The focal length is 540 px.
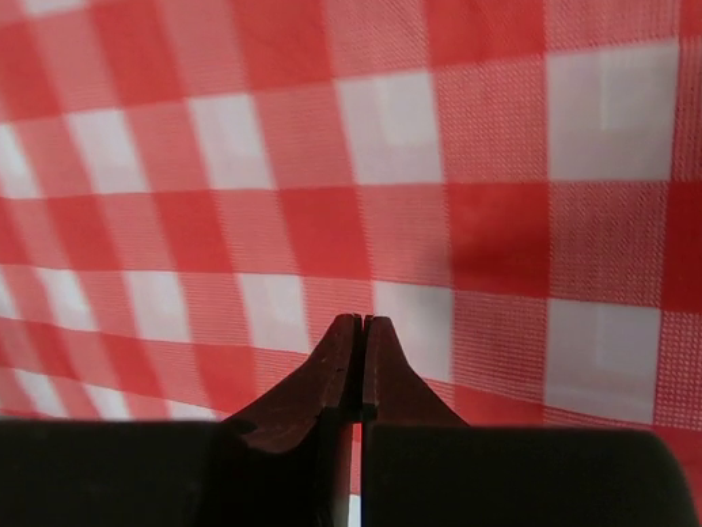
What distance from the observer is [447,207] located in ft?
0.498

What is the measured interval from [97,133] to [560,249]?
0.165 metres

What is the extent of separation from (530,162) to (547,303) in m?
0.042

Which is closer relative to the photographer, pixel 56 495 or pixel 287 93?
pixel 56 495

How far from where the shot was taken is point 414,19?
132mm

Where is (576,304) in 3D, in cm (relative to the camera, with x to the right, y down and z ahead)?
(6.4, 1.2, 14.6)

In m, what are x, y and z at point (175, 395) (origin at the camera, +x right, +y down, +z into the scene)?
(-0.079, 0.060, 0.245)

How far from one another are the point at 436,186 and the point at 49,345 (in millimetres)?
224

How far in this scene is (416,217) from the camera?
158 millimetres

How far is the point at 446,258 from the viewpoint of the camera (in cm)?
15.9

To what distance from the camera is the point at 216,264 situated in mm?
203

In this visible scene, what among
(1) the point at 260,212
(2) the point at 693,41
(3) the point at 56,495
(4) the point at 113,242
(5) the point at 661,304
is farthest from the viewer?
(4) the point at 113,242

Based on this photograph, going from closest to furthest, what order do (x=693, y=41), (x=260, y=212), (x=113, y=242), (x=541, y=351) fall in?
(x=693, y=41) < (x=541, y=351) < (x=260, y=212) < (x=113, y=242)

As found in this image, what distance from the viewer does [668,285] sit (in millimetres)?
133

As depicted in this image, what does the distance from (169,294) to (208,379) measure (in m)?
0.041

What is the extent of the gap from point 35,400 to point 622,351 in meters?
0.303

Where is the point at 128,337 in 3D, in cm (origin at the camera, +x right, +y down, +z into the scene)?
(-9.9, 3.3, 24.5)

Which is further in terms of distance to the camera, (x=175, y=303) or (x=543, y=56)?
(x=175, y=303)

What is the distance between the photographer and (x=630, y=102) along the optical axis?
0.392ft

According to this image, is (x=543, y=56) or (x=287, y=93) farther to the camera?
(x=287, y=93)

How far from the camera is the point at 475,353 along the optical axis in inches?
6.59

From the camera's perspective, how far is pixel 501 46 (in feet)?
0.415

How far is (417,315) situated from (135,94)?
4.73 inches
